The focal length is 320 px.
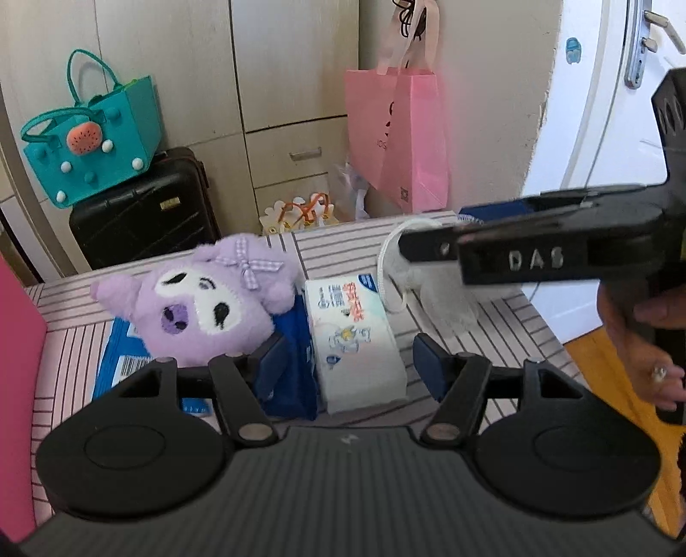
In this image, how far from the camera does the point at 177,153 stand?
2.311 feet

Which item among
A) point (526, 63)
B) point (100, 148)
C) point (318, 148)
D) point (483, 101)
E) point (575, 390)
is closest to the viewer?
point (575, 390)

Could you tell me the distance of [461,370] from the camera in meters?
0.090

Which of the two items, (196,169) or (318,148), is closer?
(196,169)

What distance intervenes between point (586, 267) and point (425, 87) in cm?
47.4

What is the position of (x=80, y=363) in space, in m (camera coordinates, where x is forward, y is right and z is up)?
(0.154, -0.182, -0.068)

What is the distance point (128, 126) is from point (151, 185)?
14.7 cm

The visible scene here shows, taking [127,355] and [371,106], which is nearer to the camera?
[127,355]

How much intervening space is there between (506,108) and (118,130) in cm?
71.9

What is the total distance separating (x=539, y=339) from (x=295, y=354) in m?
0.159

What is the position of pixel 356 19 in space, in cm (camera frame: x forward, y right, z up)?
(69.9, 2.6, 67.8)

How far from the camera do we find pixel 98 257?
602 mm

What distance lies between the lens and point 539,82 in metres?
0.301

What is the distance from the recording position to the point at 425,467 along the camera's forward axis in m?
0.049

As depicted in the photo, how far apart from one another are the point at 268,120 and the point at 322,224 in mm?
351

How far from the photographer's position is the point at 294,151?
0.917 m

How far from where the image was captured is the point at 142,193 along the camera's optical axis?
1.931ft

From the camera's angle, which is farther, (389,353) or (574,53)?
(574,53)

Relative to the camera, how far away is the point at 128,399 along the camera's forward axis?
0.061 m

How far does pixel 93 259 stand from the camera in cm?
59.7

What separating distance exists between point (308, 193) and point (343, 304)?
903 millimetres

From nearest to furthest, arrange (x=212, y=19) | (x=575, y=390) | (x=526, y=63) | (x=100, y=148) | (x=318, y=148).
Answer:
1. (x=575, y=390)
2. (x=526, y=63)
3. (x=100, y=148)
4. (x=212, y=19)
5. (x=318, y=148)

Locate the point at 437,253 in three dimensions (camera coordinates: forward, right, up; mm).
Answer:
(151, 44, 5)
